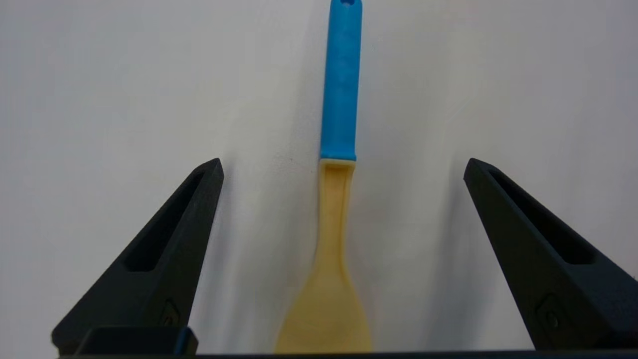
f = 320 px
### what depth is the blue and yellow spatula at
0.132 m.

